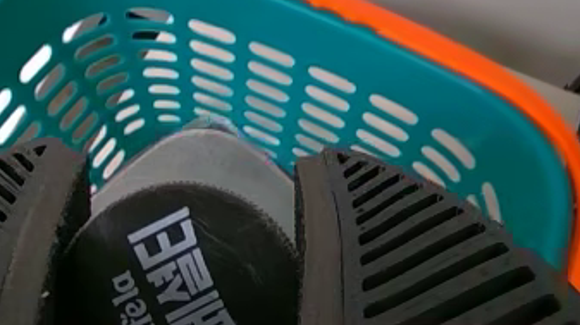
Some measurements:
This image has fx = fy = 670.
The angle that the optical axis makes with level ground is 68 deg.
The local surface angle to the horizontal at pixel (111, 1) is 84 deg.
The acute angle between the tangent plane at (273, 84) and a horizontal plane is 85 deg.
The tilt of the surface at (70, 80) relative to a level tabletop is 82 deg.
